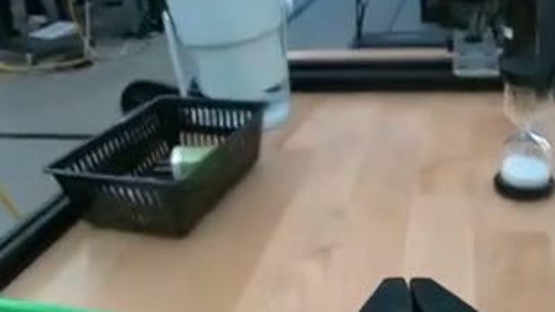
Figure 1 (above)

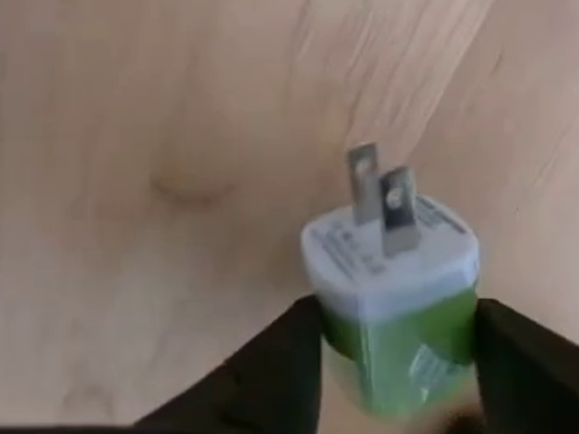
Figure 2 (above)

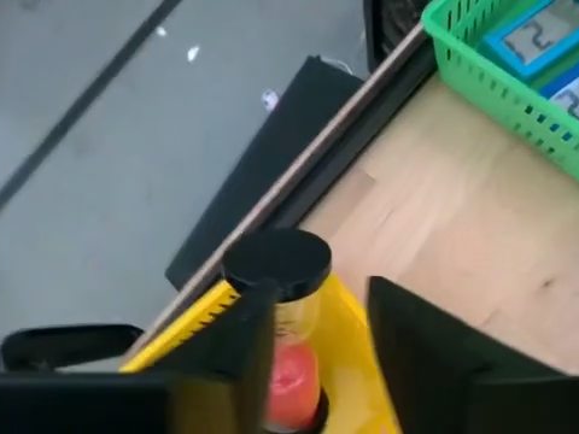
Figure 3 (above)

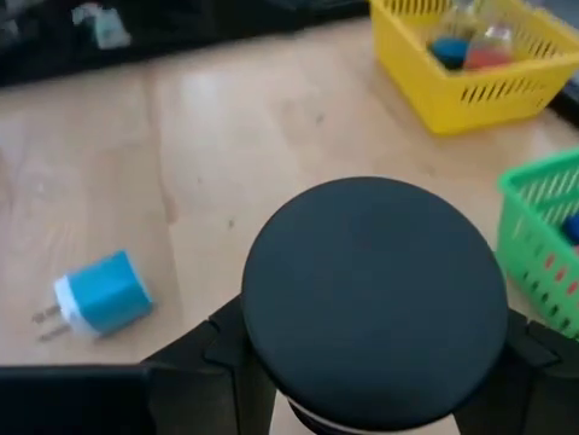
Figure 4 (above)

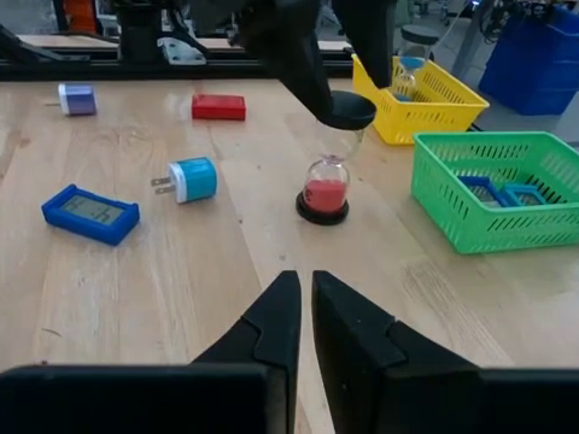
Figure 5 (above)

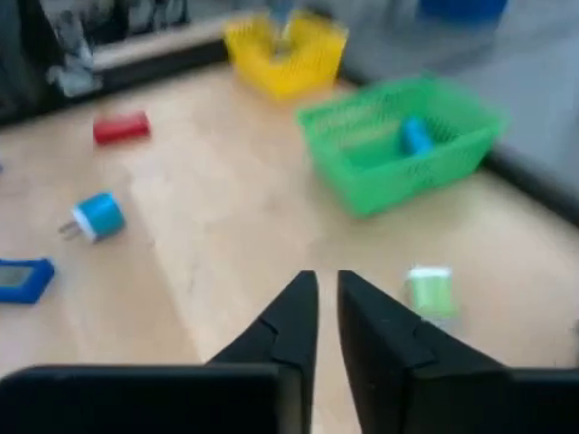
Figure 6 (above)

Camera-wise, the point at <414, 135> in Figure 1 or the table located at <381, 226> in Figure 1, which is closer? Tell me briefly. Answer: The table located at <381, 226> in Figure 1, it seems.
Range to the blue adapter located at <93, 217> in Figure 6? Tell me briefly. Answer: Around 0.325 m.
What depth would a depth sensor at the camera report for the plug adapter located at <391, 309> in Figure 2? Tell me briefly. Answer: It's 0.086 m away.
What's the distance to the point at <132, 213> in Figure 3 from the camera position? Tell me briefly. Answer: Maybe 1.126 m.
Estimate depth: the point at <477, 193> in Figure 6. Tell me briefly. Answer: It's about 0.350 m away.
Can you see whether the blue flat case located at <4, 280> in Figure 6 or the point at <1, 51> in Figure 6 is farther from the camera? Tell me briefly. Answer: The blue flat case located at <4, 280> in Figure 6 is deeper.
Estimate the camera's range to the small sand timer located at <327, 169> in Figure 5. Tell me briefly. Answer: Somewhere near 0.313 m.
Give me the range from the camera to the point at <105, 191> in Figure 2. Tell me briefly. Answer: I'd say 0.094 m.
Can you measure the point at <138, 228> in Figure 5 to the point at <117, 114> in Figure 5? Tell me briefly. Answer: I'd say 0.198 m.
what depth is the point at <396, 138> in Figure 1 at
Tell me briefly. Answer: That's 0.536 m.
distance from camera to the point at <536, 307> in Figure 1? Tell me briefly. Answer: It's 0.308 m away.
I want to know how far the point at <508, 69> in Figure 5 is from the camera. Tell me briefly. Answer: It's roughly 2.829 m from the lens.
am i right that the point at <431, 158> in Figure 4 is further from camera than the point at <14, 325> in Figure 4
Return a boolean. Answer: True
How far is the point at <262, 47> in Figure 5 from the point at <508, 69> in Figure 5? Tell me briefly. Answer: I'd say 3.154 m.
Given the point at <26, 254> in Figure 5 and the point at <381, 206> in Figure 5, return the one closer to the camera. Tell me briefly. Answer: Pretty sure it's the point at <26, 254> in Figure 5.
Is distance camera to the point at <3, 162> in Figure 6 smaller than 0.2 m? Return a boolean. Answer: False
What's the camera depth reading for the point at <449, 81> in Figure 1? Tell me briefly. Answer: 0.629 m, roughly.
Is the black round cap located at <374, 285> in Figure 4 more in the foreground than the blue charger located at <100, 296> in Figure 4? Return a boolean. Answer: True
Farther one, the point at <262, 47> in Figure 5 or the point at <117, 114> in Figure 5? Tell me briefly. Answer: My answer is the point at <117, 114> in Figure 5.
